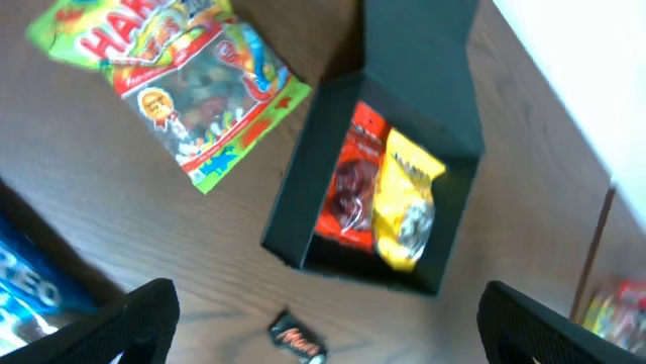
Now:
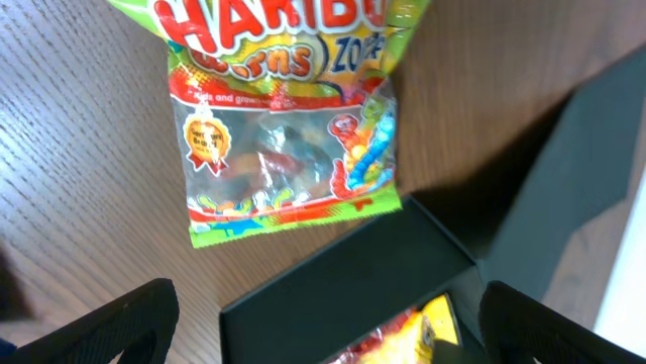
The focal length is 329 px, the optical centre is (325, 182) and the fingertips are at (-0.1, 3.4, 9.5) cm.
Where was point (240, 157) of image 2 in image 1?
[188, 112]
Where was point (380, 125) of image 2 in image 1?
[247, 39]
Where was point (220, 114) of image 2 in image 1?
[153, 83]
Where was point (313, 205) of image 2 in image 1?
[252, 115]
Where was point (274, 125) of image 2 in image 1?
[190, 79]
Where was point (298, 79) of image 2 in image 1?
[177, 36]
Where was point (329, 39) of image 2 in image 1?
[176, 4]
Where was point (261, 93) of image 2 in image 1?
[168, 62]
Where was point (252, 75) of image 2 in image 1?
[155, 54]
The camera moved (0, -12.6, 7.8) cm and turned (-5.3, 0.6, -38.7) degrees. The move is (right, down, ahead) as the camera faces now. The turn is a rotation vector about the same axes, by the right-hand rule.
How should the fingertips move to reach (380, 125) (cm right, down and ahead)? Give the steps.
Match in image 1: (247, 39)
Lens distortion: small
Corrected for the turn = (247, 39) rotated by (5.3, -0.6, 38.7) degrees = (362, -17)
Shift in y = -17 - 125 = -142 px
Pixels from centre = -17 - 182 = -199 px
Depth = (focal length · move down - pixels from centre · move ahead) / shift = (329 · (-12.6) - (-199) · 7.8) / (-142) = (-4145.4 - (-1552.2)) / (-142) = -2593.2 / (-142) = 18.3 cm
Right of the camera = (x - centre x) · depth / focal length = (380 - 325) · 18.3 / 329 = 3.1 cm
Down from the camera = (y - centre y) · depth / focal length = (125 - 182) · 18.3 / 329 = -3.2 cm
From the fingertips = (right, down, depth) - fingertips = (3.1, -3.2, 18.3) - (-0.1, 3.4, 9.5) = (3.2, -6.6, 8.8) cm
Between the fingers? no
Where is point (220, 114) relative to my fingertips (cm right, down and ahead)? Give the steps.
Match in image 1: (153, 83)
Lens distortion: small
Corrected for the turn = (153, 83) rotated by (5.3, -0.6, 38.7) degrees = (256, -43)
Shift in y = -43 - 114 = -157 px
Pixels from centre = -43 - 182 = -225 px
Depth = (focal length · move down - pixels from centre · move ahead) / shift = (329 · (-12.6) - (-225) · 7.8) / (-157) = (-4145.4 - (-1755)) / (-157) = -2390.4 / (-157) = 15.2 cm
Right of the camera = (x - centre x) · depth / focal length = (220 - 325) · 15.2 / 329 = -4.9 cm
Down from the camera = (y - centre y) · depth / focal length = (114 - 182) · 15.2 / 329 = -3.1 cm
From the fingertips = (right, down, depth) - fingertips = (-4.9, -3.1, 15.2) - (-0.1, 3.4, 9.5) = (-4.8, -6.5, 5.7) cm
Between the fingers? no
